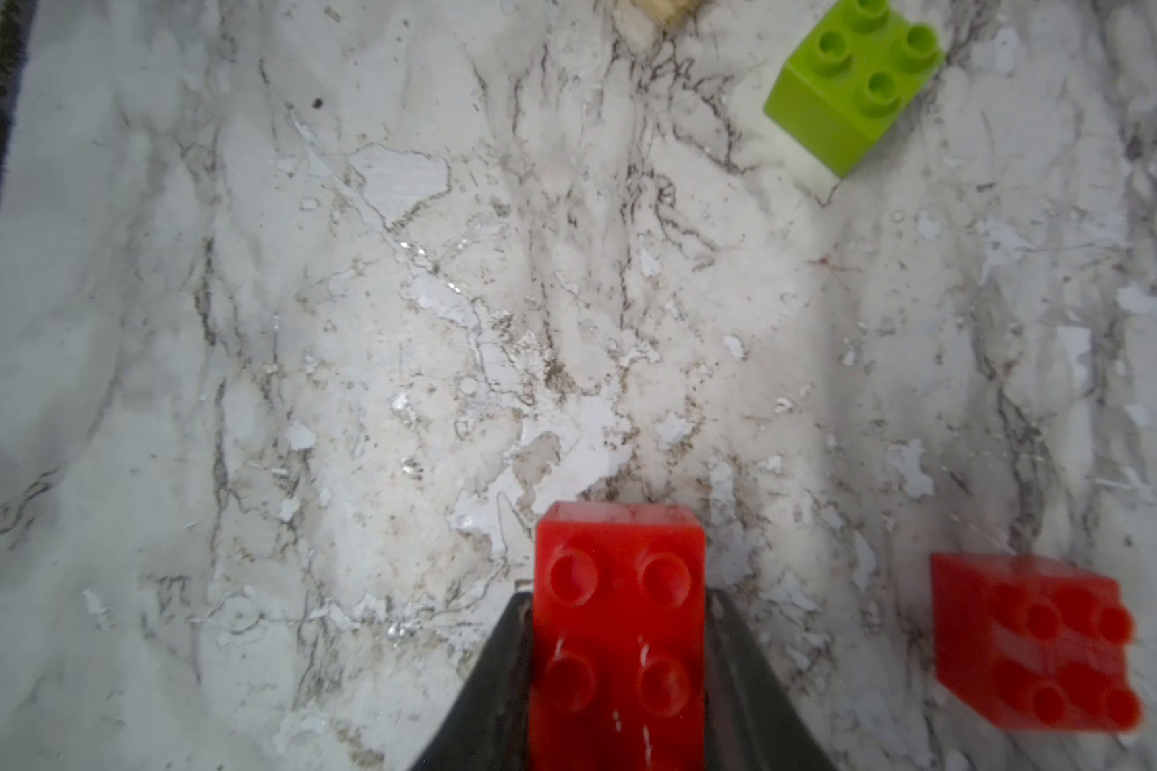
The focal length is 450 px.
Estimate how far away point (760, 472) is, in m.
0.127
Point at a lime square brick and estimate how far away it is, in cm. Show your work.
Pixel: (867, 58)
Edge pixels: (808, 35), (899, 114)
Apparent size = √((899 - 808)² + (114 - 35)²) = 121 px
Real size ≈ 3.1 cm
Distance from the camera = focal length · real size / apparent size = 450 · 3.1 / 121 = 11.5 cm
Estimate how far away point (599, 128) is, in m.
0.139
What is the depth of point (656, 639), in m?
0.079
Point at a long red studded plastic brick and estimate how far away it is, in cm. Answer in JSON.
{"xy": [1033, 621], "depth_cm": 10.3}
